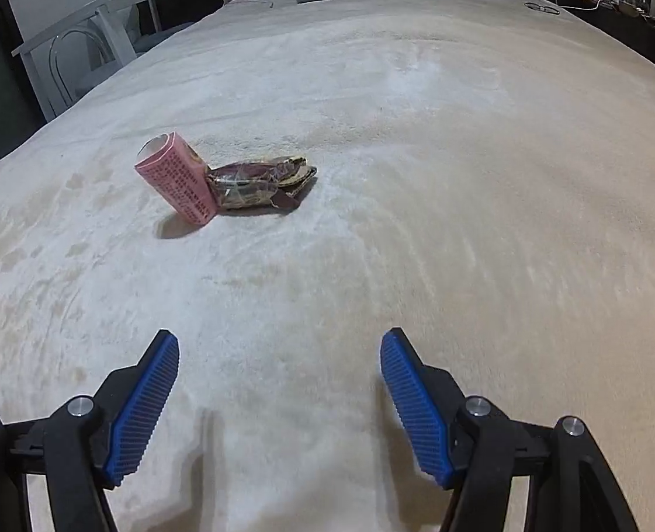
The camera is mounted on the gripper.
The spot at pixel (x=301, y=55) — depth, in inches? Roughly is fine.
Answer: Around 17in.
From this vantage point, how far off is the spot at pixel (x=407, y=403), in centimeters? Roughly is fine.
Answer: Around 10cm.
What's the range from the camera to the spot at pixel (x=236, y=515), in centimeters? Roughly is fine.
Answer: Around 12cm.
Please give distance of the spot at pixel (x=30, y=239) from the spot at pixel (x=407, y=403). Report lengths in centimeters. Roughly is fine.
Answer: Around 34cm.
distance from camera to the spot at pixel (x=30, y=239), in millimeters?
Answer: Around 252mm.
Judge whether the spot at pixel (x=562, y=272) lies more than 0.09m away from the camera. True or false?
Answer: True.
